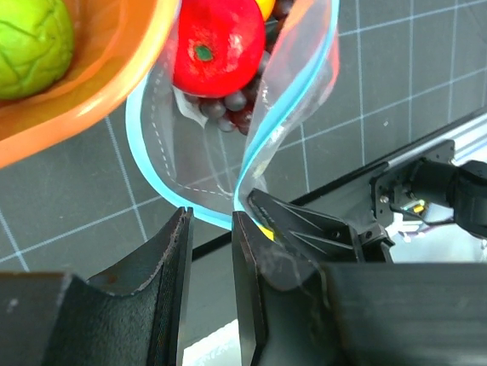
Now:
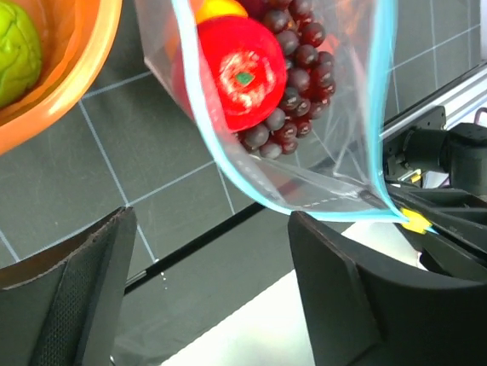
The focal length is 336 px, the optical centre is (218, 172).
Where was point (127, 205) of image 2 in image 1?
[134, 206]
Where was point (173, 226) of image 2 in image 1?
hidden
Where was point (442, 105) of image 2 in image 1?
[452, 139]
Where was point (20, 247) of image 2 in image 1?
[22, 238]
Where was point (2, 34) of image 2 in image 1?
[39, 23]
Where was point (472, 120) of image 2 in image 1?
[482, 159]
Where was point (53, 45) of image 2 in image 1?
[83, 38]
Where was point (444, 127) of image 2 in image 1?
[452, 161]
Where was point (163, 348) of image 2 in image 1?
hidden
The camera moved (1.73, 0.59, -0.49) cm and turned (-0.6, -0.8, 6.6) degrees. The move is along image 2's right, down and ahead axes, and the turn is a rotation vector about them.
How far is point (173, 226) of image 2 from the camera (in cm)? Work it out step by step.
Same point in image 1: hidden, so can't triangulate
Estimated depth ≈ 35.5 cm
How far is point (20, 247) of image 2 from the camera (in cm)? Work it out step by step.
Same point in image 1: (22, 238)
Lens distortion: small
With the camera's turn undone = (22, 238) rotated by (0.6, 0.8, -6.6) degrees = (37, 255)
Disparity in x = 37 - 20 = 17 px
Pixels from centre = 37 - 218 = -181 px
Depth = (focal length × move right - pixels from centre × move ahead) / disparity = (336 × 1.73 - (-181) × (-0.49)) / 17 = (581.28 - 88.69) / 17 = 492.59 / 17 = 29.0 cm
